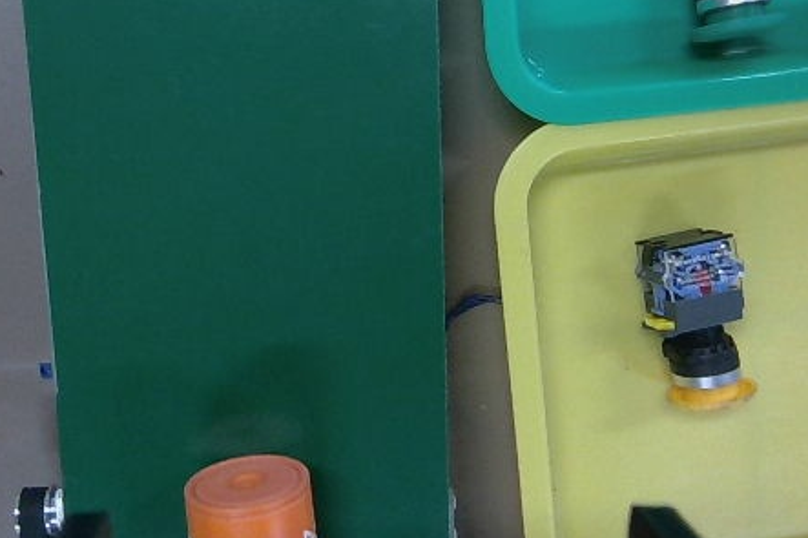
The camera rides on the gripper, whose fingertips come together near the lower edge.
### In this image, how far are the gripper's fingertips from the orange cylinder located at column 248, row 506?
12.6 cm

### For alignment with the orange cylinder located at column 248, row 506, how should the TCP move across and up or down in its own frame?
left: 3.0 cm and down: 4.5 cm

